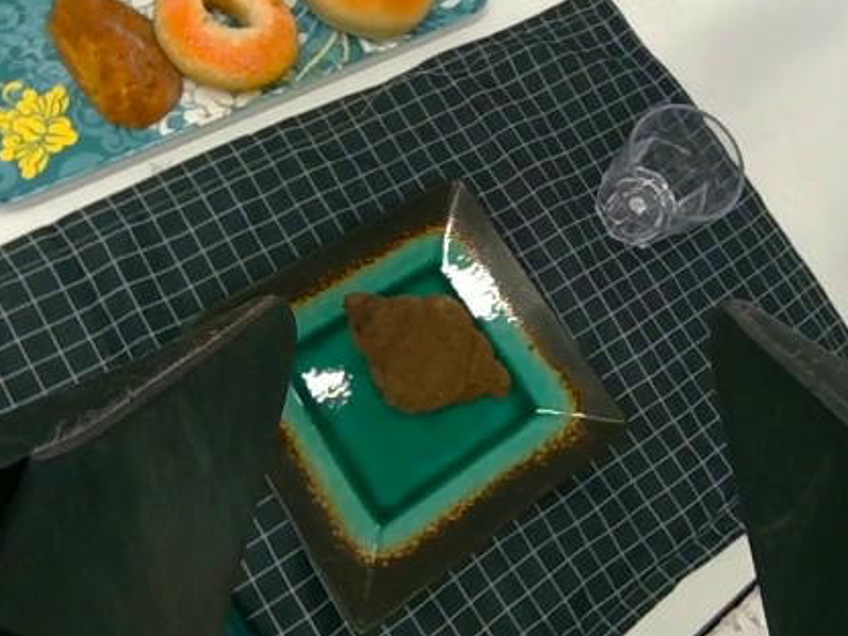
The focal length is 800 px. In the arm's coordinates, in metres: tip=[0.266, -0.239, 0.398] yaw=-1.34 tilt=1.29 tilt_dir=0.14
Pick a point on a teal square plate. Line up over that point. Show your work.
Teal square plate: at (392, 494)
Where the gripper would land: (340, 476)
Error right in the picture: about 0.033 m
Error up in the picture: about -0.010 m
Picture right, in the arm's axes = (cos(yaw), sin(yaw)) = (cos(-1.34), sin(-1.34)) = (0.229, -0.973)
Picture up, in the arm's axes = (-sin(yaw), cos(yaw)) = (0.973, 0.229)
Move = error right * picture right + error up * picture up = 0.033 * (0.229, -0.973) + (-0.010) * (0.973, 0.229) = (-0.002, -0.034) m
Target = tip + move = (0.266, -0.239) + (-0.002, -0.034) = (0.264, -0.273) m
Length of the move = sqrt((-0.002)^2 + (-0.034)^2) = 0.034 m
Lined up before the move (within 0.02 m)? 0.034 >= 0.02, so no
